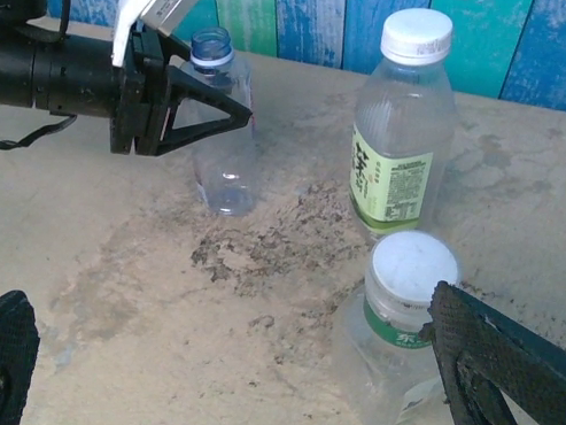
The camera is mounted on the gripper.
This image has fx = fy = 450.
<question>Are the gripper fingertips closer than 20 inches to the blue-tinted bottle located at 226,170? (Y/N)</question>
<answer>Y.</answer>
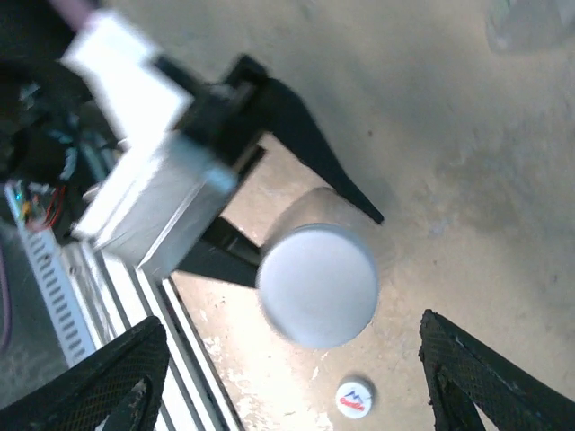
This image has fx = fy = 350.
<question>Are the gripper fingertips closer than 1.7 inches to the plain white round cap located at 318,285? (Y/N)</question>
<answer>Y.</answer>
